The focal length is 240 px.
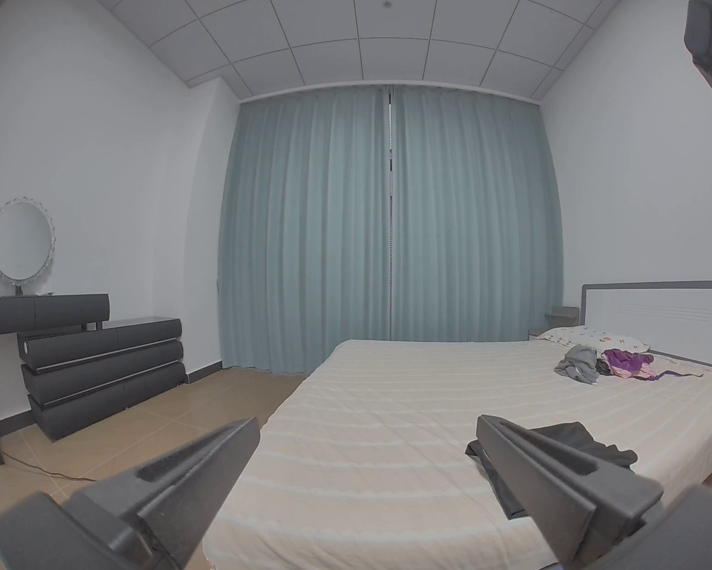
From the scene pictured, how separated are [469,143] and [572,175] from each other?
1.029 meters

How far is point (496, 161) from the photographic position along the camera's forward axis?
1909 mm

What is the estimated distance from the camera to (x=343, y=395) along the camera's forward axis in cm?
71.3

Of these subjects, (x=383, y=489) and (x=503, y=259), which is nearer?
(x=383, y=489)

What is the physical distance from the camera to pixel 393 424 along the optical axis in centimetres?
52.5

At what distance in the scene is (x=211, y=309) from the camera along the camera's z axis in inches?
79.88

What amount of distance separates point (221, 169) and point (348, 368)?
7.564ft

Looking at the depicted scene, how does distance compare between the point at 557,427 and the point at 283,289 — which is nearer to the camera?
the point at 557,427

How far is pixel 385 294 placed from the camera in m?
1.969

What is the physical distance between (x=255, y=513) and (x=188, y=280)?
2006 millimetres

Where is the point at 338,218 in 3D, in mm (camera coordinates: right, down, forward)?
(-153, -577, 2041)

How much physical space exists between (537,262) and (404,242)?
1280mm

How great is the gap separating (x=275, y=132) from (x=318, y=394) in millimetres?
2513

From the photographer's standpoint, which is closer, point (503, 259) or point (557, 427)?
point (557, 427)

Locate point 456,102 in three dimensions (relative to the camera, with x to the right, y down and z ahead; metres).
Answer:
(0.997, -1.897, 1.984)

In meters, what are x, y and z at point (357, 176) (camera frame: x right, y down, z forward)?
(0.009, -0.969, 2.038)

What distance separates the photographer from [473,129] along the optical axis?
195.3 centimetres

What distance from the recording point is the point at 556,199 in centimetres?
182.8

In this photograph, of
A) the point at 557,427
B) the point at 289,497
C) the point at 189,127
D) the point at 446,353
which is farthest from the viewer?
the point at 189,127

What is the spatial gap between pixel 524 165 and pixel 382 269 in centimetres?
177.9

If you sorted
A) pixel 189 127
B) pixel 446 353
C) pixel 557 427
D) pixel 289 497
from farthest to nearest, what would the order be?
pixel 189 127, pixel 446 353, pixel 557 427, pixel 289 497

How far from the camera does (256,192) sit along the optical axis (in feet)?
7.057

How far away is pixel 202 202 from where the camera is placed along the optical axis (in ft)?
6.212
